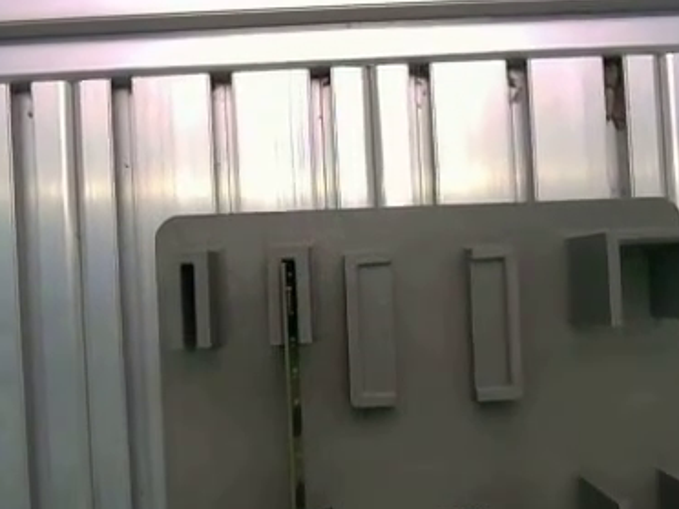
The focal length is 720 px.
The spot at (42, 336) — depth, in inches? Close to 11.3 inches.
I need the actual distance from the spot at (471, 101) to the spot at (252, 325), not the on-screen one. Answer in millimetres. Best guess: 125 millimetres.
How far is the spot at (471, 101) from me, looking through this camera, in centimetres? Close to 29.2 centimetres.
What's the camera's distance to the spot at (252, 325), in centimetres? 27.8 centimetres or so.
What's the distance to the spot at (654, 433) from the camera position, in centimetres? Around 28.0 centimetres.
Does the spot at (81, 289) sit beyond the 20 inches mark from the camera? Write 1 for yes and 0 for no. 0
